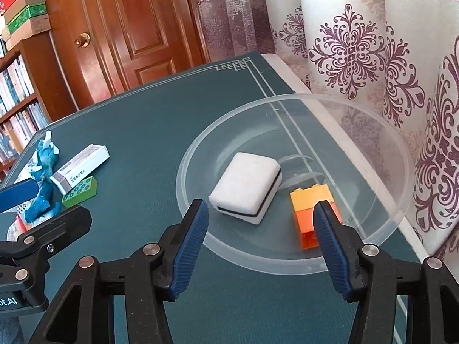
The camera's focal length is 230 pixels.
Measuring sideways from the white medicine box at (79, 167), which edge of the frame, right or left, could a ruler reach only in the longest distance? Answer: Right.
To drag the green studded brick at (79, 190) away from the white sponge block at (248, 186), should I pull it leftward in the picture? Answer: Yes.
If the green studded brick at (79, 190) were nudged slightly to the right in the image, would the gap between it and the white sponge block at (248, 186) in the photo shrink? Answer: Yes.
To push the white medicine box at (79, 167) aside, should the gripper travel along the right or left part of the frame? Answer: Left.
